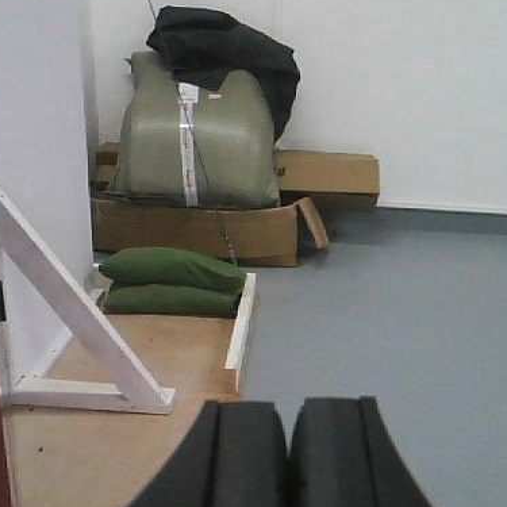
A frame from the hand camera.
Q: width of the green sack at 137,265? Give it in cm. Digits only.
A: 11.4
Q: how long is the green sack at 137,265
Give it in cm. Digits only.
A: 45.3
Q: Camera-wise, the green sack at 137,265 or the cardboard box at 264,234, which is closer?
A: green sack
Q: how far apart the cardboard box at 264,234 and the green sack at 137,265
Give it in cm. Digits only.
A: 58.3
